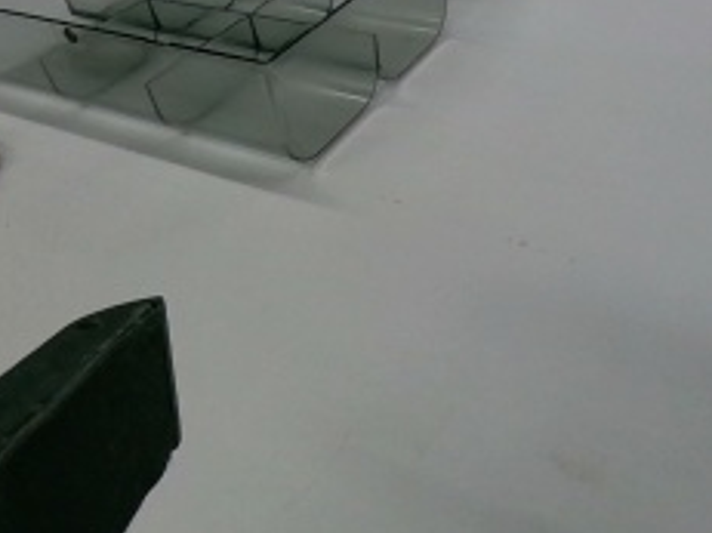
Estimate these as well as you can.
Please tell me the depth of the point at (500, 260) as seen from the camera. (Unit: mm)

197mm

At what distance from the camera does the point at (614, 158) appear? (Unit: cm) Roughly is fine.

22cm

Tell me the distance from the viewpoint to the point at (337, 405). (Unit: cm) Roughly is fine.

17cm

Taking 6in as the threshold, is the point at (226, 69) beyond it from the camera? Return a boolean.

true

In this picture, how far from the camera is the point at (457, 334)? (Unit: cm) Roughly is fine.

18cm

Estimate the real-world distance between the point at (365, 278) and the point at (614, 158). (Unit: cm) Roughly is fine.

10cm

